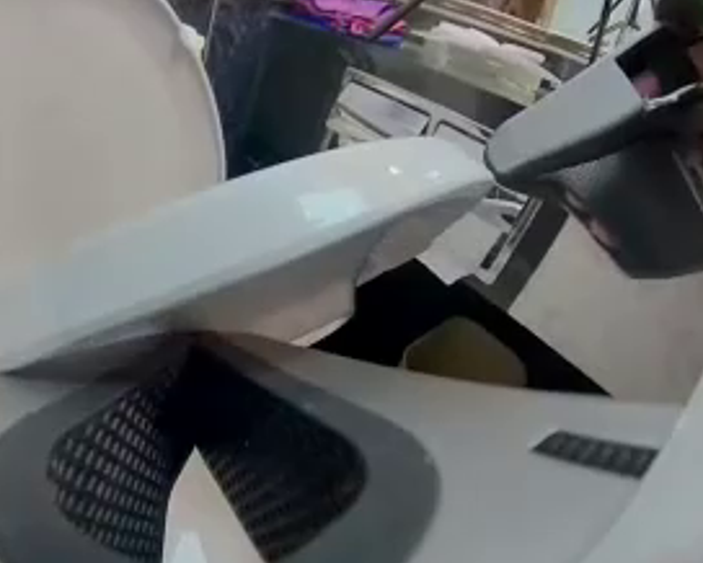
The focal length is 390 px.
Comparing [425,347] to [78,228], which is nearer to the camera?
[78,228]

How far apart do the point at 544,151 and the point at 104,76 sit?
34.3cm

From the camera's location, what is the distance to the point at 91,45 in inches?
9.60

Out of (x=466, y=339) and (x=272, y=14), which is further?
(x=466, y=339)

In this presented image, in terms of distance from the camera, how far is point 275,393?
90mm

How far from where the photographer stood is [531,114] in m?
0.176

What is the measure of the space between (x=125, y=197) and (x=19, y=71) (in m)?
0.170

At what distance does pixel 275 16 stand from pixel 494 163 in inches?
22.72

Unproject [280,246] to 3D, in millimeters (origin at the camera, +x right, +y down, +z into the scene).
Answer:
(-16, -8, 93)

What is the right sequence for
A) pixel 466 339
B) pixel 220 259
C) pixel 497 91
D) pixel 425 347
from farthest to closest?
pixel 466 339
pixel 425 347
pixel 497 91
pixel 220 259

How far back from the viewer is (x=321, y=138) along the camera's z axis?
60.5cm

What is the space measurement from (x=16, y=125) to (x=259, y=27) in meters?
0.483

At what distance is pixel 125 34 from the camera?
26.1 cm

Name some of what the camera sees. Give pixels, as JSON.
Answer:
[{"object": "seat", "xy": [220, 241]}]

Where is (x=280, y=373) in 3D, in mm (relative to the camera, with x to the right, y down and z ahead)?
(-16, 22, 98)

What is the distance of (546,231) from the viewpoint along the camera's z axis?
1.537ft

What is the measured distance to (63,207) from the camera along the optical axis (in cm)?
30.1

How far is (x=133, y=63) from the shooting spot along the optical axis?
282mm
